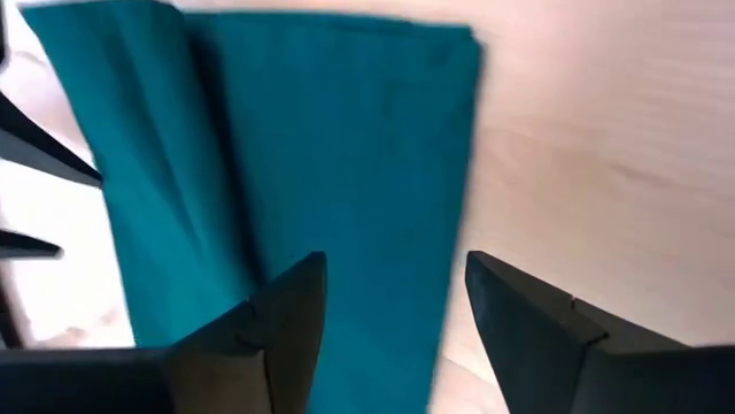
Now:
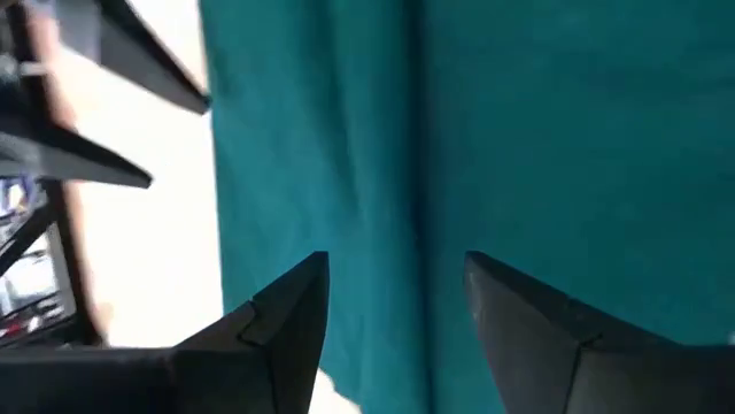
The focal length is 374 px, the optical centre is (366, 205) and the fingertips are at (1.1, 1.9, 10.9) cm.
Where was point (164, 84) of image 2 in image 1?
[56, 167]
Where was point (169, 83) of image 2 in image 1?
[60, 166]
